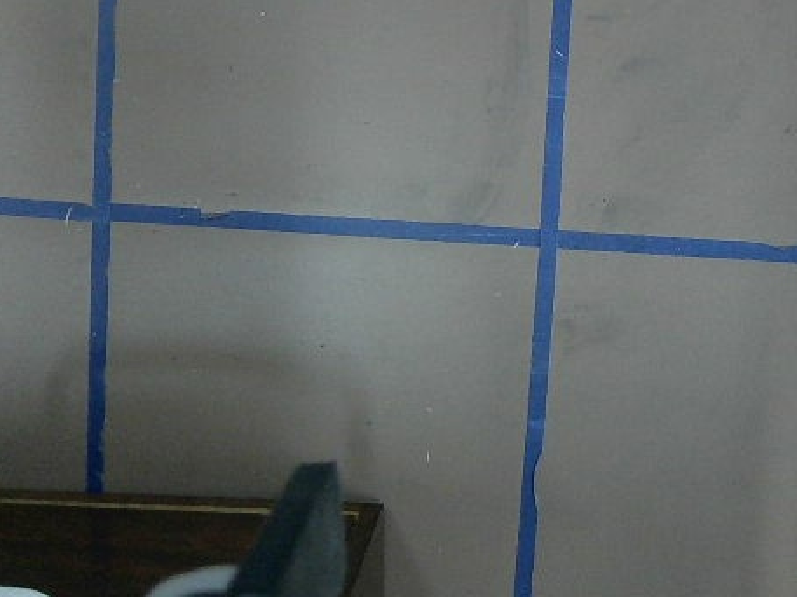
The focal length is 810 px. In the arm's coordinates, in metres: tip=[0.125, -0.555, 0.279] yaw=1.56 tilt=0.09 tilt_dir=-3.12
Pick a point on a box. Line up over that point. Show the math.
Box: at (170, 529)
Spot straight below the gripper: (550, 279)
Offset right in the picture ≈ -0.201 m
Offset up in the picture ≈ -0.121 m
Picture right, in the arm's axes = (cos(yaw), sin(yaw)) = (cos(1.56), sin(1.56)) = (0.011, 1.000)
Picture up, in the arm's axes = (-sin(yaw), cos(yaw)) = (-1.000, 0.011)
Move = offset right * picture right + offset up * picture up = -0.201 * (0.011, 1.000) + (-0.121) * (-1.000, 0.011) = (0.119, -0.202) m
New position = tip + move = (0.125, -0.555) + (0.119, -0.202) = (0.244, -0.757) m
Distance to move = sqrt(0.119^2 + (-0.202)^2) = 0.234 m
Already lined up (within 0.02 m)? 0.234 >= 0.02, so no
